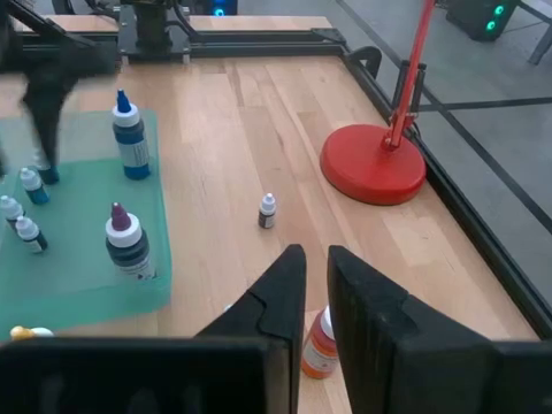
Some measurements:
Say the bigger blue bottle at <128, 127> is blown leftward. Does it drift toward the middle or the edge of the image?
the edge
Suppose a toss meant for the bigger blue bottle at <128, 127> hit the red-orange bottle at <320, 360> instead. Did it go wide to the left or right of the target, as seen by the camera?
right
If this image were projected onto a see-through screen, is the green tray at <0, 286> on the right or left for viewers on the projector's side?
left
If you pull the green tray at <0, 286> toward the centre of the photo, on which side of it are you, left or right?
right
